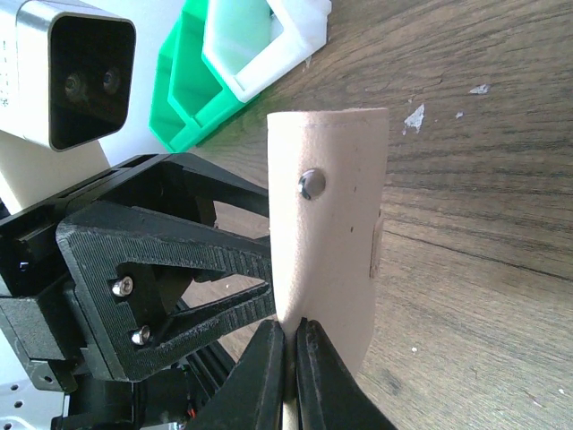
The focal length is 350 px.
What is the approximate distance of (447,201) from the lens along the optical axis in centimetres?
20.4

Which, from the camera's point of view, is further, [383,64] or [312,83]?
[312,83]

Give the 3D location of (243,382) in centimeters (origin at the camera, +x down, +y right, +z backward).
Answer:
(3.0, -0.7, -6.1)

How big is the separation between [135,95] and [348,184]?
667 mm

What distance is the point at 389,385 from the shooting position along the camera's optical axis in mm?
218

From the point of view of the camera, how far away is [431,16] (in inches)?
9.15

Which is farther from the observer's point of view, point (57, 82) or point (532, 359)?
point (532, 359)

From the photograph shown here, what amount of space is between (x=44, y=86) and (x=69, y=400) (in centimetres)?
36.2

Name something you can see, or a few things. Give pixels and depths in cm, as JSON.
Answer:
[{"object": "green bin", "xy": [183, 90], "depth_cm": 47.6}]

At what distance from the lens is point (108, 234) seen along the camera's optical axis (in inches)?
4.08

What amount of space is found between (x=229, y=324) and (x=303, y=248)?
59 millimetres

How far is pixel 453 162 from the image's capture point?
204 mm

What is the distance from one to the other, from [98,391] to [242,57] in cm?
38.9

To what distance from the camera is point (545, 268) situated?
0.522 ft

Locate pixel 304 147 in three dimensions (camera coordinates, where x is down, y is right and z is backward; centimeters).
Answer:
(-1.4, 0.4, -7.4)

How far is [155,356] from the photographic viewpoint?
0.12m

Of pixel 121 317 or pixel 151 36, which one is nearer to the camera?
pixel 121 317

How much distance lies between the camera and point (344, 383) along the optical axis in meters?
0.06
